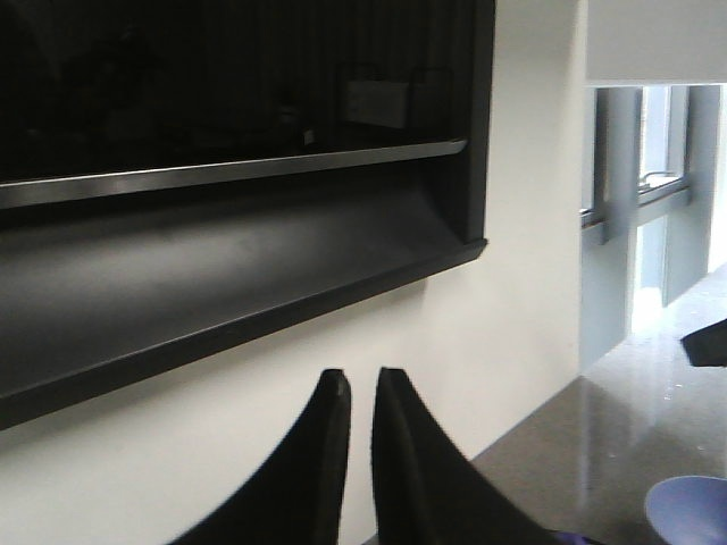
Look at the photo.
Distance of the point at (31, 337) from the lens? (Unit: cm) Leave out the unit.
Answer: 31.2
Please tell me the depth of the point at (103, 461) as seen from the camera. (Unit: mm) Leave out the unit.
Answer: 403
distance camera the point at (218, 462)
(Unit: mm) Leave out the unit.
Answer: 473
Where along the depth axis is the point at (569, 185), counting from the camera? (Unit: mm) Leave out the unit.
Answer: 843
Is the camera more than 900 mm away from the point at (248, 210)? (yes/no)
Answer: no
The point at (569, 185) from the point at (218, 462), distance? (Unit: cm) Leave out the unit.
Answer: 63.0
